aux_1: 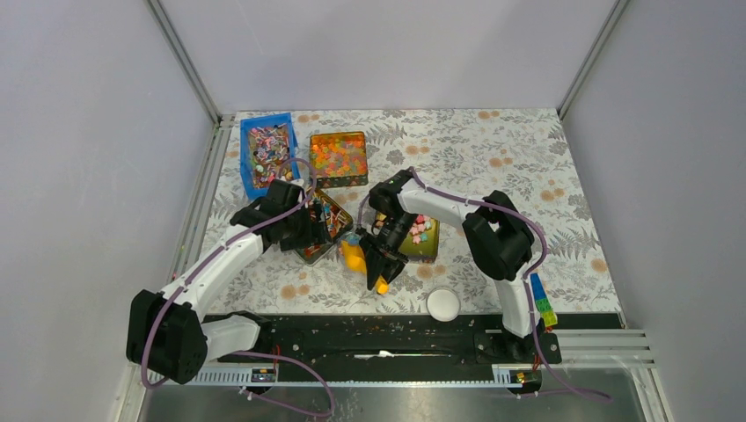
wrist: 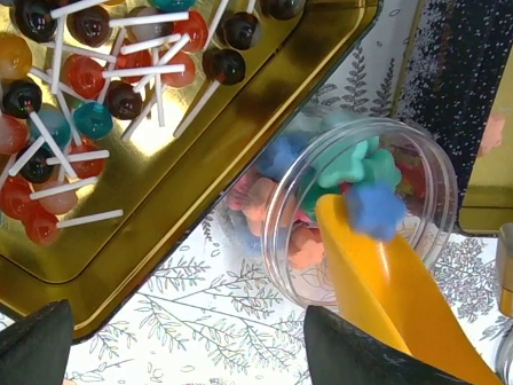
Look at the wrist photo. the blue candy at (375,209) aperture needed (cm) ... 2.3
